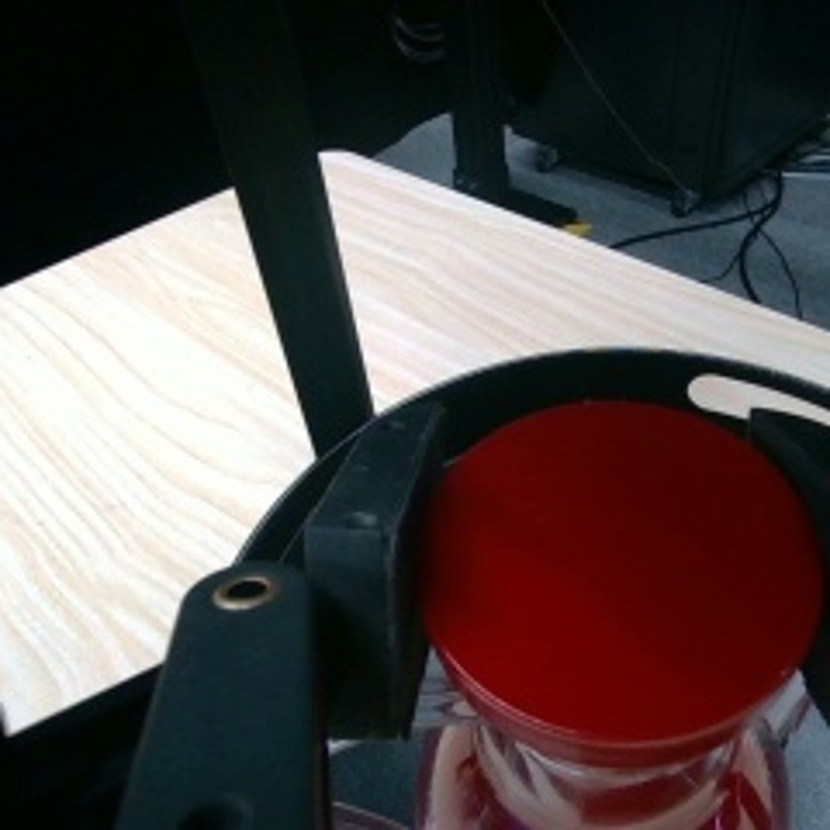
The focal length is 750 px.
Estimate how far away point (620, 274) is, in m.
0.42
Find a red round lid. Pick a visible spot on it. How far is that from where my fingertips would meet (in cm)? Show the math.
Where the fingertips would meet: at (587, 458), depth ≈ 11.2 cm
Red round lid: at (624, 579), depth ≈ 7.7 cm
Forward = object depth − fingertip depth = 7.7 − 11.2 = -3.5 cm
Right of the fingertips ≈ 0.1 cm
Down from the fingertips ≈ 1.0 cm
Straight-line distance = √(forward² + right² + down²) = √((-3.5)² + 0.1² + 1.0²) = 3.6 cm
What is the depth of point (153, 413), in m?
0.34
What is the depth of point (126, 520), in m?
0.30
